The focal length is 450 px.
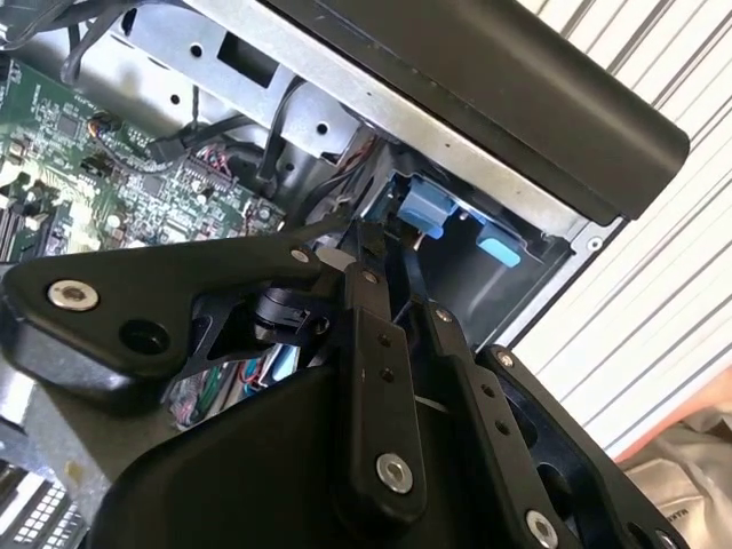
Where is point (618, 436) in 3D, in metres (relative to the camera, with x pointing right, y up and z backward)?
(0.241, -0.155, -0.426)

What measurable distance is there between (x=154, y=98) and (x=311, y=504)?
294mm

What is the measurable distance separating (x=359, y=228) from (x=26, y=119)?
0.856 ft

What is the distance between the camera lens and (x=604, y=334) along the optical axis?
0.370m

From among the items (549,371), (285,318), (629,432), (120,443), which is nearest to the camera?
(120,443)

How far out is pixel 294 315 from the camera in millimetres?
109

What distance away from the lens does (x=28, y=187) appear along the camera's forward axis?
0.980 feet

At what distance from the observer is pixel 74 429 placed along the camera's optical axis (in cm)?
6.0

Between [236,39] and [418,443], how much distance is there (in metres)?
0.185

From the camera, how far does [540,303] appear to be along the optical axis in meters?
0.168

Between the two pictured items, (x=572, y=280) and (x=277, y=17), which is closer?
(x=277, y=17)

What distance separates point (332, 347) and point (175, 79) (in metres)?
0.255

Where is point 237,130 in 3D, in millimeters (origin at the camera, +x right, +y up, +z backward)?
(-80, 90, -284)

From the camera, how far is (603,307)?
1.176ft

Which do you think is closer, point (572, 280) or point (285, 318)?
point (285, 318)

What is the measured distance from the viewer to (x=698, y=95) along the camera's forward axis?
0.941ft

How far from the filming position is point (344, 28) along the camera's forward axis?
0.124 meters

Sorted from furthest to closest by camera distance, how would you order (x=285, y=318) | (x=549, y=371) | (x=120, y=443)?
(x=549, y=371) > (x=285, y=318) > (x=120, y=443)

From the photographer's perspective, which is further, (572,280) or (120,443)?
(572,280)

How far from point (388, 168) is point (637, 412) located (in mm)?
383

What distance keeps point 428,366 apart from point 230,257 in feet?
0.166

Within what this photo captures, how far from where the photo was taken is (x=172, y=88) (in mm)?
283

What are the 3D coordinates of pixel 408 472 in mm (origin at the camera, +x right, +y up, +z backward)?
(6, -29, -65)
